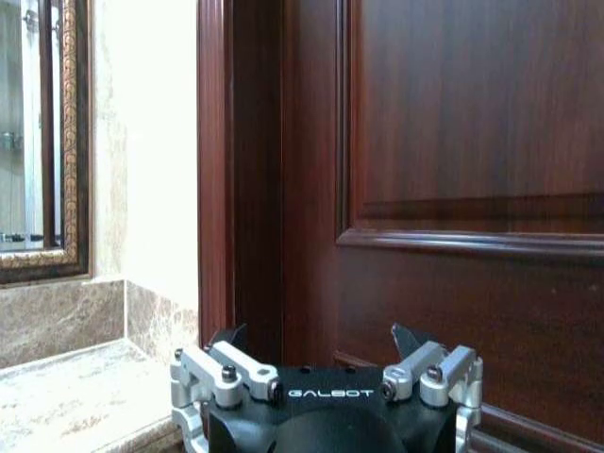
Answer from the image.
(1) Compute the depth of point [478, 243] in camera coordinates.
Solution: I'd estimate 32.9 centimetres.
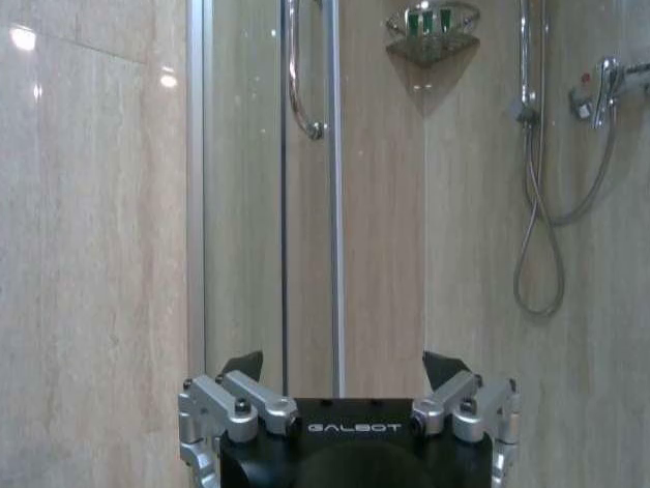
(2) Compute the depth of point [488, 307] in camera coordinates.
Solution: I'd estimate 108.3 centimetres.
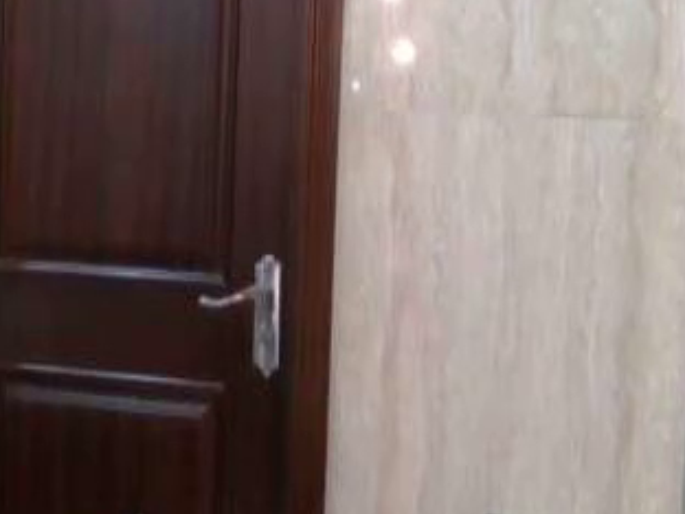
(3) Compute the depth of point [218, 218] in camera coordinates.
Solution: I'd estimate 119.2 centimetres.
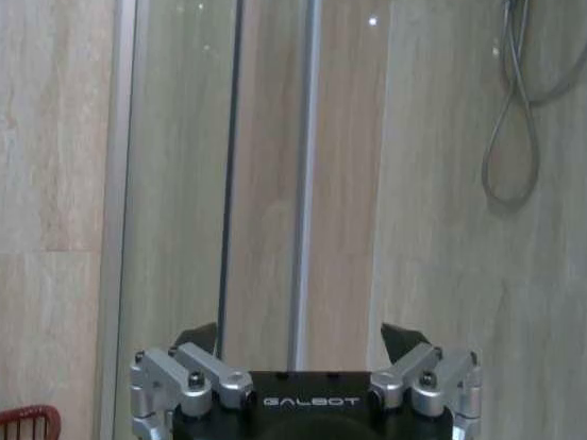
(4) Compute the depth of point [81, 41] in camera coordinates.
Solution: I'd estimate 60.9 centimetres.
